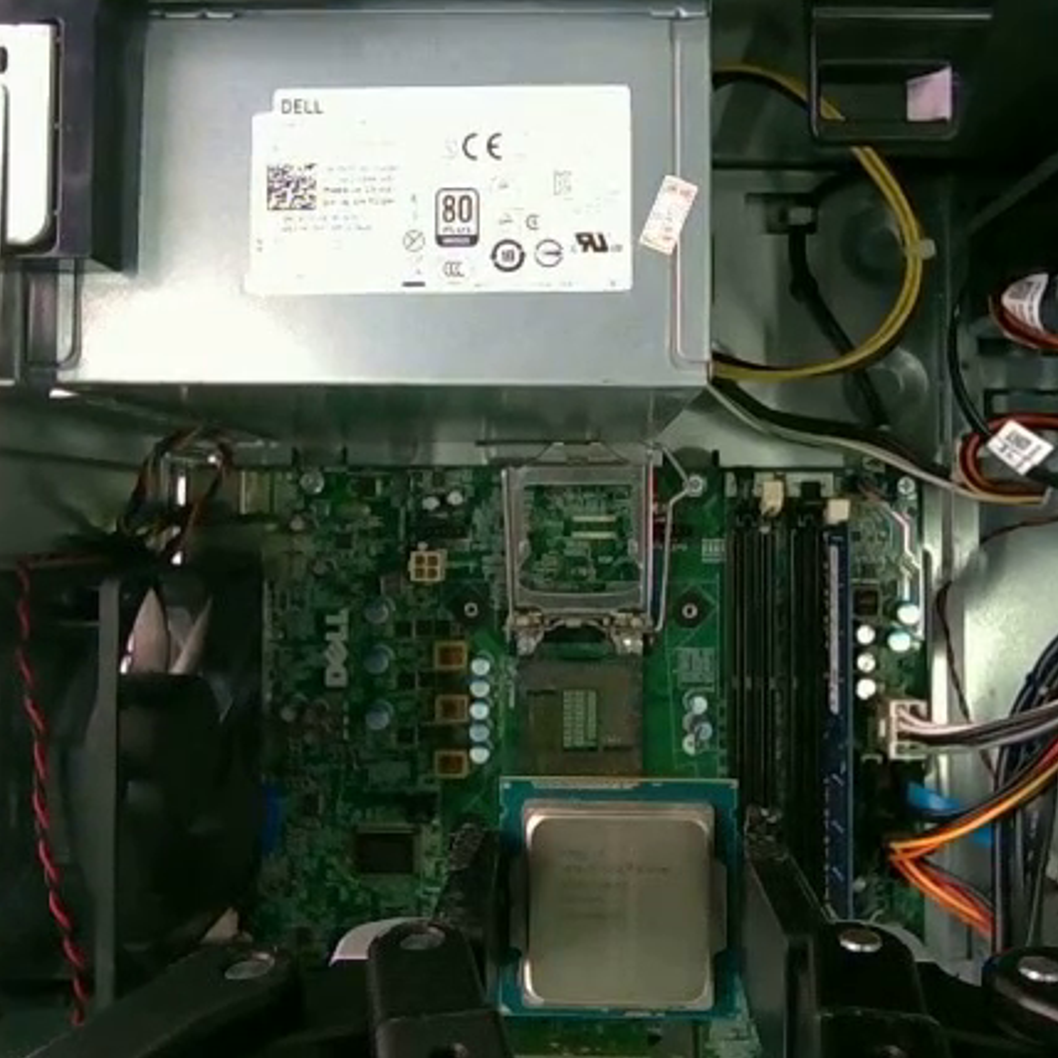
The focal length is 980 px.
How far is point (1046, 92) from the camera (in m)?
0.254
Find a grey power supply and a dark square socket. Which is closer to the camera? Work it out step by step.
Grey power supply: pixel (391, 186), depth ≈ 20.1 cm
Dark square socket: pixel (584, 715), depth ≈ 33.6 cm
Compare the depths: 20.1 < 33.6
Closer: grey power supply
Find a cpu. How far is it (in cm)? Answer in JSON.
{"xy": [619, 901], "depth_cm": 15.4}
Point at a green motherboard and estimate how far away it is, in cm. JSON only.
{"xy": [354, 619], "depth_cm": 34.0}
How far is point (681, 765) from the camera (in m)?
0.336
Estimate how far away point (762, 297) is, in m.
0.353
